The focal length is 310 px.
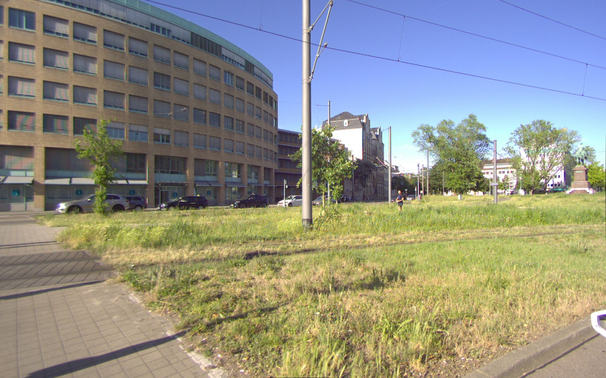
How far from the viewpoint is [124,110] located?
38.5 m

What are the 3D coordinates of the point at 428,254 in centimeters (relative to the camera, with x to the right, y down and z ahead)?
(261, 130, 660)

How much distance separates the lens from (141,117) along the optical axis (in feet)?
131

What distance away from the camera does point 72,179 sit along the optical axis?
3507 cm

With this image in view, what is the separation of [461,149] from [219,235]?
7893 centimetres

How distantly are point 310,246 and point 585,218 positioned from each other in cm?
1623

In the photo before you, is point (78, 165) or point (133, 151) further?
point (133, 151)

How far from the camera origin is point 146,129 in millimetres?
40220

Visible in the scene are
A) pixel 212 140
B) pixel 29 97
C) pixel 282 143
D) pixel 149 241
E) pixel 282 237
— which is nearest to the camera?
pixel 149 241

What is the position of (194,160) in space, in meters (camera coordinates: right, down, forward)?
(-16.31, -4.37, 45.66)

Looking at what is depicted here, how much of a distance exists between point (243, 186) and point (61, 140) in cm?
2547

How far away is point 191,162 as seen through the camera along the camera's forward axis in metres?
44.7

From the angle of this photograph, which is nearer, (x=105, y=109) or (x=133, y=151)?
(x=105, y=109)

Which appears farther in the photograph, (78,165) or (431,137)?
(431,137)

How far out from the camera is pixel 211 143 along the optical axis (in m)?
47.6

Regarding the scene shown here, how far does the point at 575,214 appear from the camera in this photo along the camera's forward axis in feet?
54.3

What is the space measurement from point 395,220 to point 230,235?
281 inches

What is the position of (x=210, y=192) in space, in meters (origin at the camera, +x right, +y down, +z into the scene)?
(-14.67, 0.17, 48.02)

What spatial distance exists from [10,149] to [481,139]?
8918 centimetres

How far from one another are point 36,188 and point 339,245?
3946 centimetres

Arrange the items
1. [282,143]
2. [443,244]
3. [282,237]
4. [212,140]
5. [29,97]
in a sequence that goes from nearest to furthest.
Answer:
1. [443,244]
2. [282,237]
3. [29,97]
4. [212,140]
5. [282,143]

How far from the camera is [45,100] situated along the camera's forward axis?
3410cm

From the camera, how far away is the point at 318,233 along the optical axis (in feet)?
33.8
